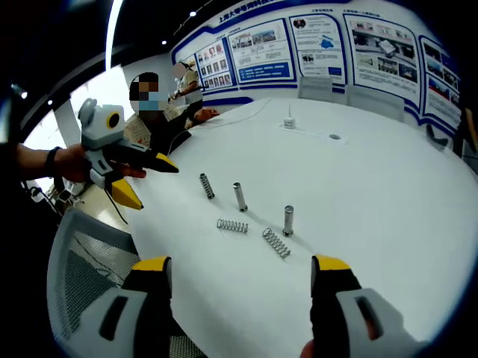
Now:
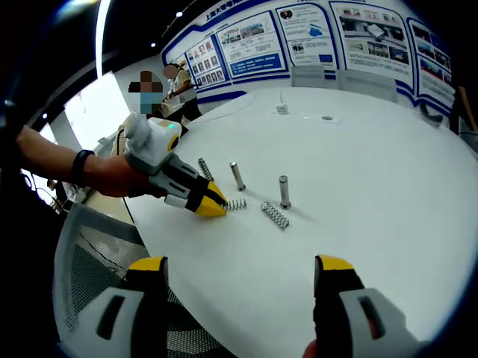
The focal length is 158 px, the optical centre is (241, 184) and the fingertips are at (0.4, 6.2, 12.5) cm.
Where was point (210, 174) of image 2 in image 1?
[211, 190]
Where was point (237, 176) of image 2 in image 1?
[239, 196]
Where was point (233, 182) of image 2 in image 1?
[235, 201]
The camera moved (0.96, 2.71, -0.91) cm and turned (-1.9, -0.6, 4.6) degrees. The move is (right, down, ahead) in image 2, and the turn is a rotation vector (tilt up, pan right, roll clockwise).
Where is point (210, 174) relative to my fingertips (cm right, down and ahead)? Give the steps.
Same point in image 1: (211, 190)
Lens distortion: too large to triangulate
Depth ≈ 33.0 cm
Right of the camera ≈ -6.8 cm
Down from the camera ≈ -2.3 cm
Offset = (right, down, depth) − fingertips = (-6.8, -2.3, 33.0) − (0.4, 6.2, 12.5) = (-7.2, -8.5, 20.5) cm
Would closing now pinch that exact spot? no
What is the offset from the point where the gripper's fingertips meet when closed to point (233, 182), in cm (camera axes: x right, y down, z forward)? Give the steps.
Same point in image 1: (235, 201)
Lens distortion: small
Corrected for the turn = (235, 201) rotated by (1.9, 0.6, -4.6) degrees = (238, 196)
Disparity in y = 196 − 182 = 14 px
Pixels from centre = 196 − 184 = 12 px
Depth = (focal length × move down − pixels from centre × move ahead) / disparity = (158 × 2.71 − 12 × (-0.91)) / 14 = (428.18 − (-10.92)) / 14 = 439.1 / 14 = 31.4 cm
Right of the camera ≈ -1.7 cm
Down from the camera ≈ -0.5 cm
Offset = (right, down, depth) − fingertips = (-1.7, -0.5, 31.4) − (0.4, 6.2, 12.5) = (-2.1, -6.7, 18.9) cm
Would closing now pinch that exact spot? no
